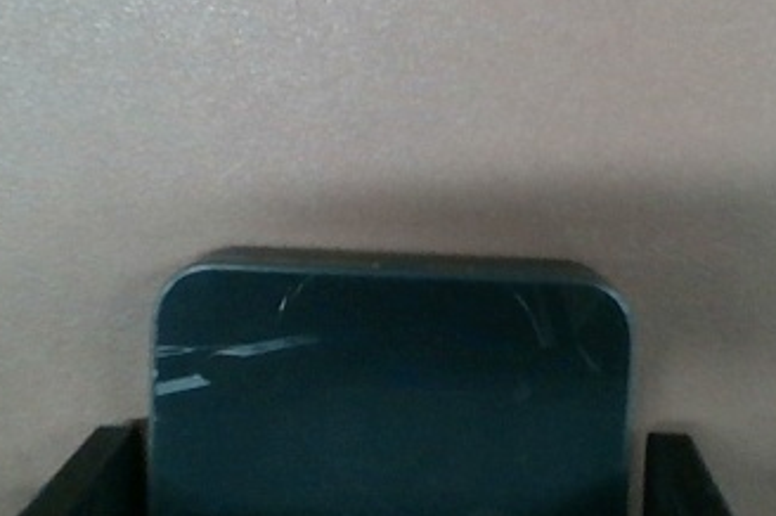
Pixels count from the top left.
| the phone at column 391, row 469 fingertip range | 24 mm. |
